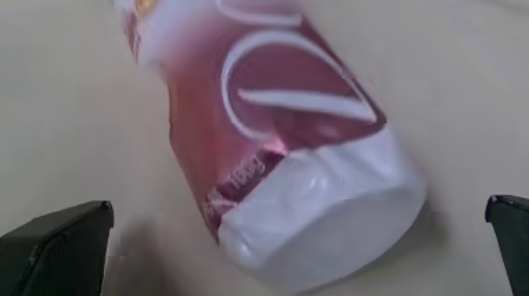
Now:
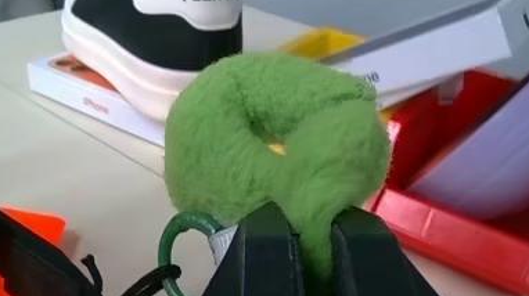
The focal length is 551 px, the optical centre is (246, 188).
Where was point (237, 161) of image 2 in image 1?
moved
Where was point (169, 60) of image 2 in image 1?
out of view
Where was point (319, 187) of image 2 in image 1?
moved
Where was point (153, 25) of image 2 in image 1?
out of view
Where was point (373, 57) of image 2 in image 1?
out of view
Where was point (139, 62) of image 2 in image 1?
out of view
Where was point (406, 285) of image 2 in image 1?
on the gripper
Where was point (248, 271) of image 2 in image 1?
on the gripper
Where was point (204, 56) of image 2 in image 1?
out of view
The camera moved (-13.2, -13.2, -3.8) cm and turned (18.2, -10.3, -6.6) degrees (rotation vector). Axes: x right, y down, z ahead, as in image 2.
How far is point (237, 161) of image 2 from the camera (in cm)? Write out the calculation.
Same point in image 1: it moved, so can't triangulate
Depth ≈ 10.1 cm
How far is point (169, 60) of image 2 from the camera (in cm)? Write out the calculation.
Same point in image 1: out of view, so can't triangulate
Depth ≈ 39.2 cm
